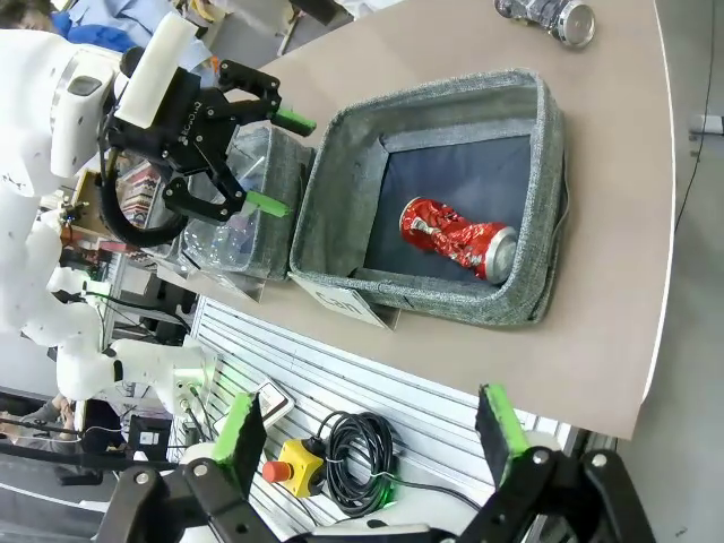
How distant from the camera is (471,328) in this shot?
38.8cm

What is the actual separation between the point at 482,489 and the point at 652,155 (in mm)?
427

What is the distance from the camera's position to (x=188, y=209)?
12.21 inches

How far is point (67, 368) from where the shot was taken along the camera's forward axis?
0.787 meters

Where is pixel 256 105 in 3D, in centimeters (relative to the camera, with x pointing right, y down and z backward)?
(-9.3, -15.2, -32.8)

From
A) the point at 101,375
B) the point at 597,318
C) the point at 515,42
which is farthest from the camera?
the point at 101,375

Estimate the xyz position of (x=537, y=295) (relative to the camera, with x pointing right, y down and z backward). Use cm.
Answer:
(14.5, 1.3, -31.7)

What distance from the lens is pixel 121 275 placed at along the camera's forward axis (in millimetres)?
2117

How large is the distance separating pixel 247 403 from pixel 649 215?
1.109ft

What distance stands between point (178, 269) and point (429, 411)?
0.671 metres

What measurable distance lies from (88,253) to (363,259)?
2.966 metres

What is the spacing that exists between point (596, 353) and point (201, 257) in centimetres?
52.5

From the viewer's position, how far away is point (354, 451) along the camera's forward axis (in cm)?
60.5

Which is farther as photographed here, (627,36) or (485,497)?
(485,497)

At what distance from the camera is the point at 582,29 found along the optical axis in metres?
0.337

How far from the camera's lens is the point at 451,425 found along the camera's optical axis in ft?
1.681

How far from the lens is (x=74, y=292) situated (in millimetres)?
2062

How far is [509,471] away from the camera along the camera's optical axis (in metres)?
0.090

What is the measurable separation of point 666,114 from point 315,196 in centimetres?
40.4

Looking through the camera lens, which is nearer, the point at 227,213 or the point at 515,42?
the point at 227,213

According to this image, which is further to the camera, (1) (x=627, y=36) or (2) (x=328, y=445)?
(2) (x=328, y=445)

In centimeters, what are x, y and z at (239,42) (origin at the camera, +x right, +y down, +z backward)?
(-123.7, -237.9, -348.6)

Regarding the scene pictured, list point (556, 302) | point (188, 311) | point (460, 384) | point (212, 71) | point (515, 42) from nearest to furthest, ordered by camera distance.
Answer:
1. point (556, 302)
2. point (460, 384)
3. point (515, 42)
4. point (212, 71)
5. point (188, 311)
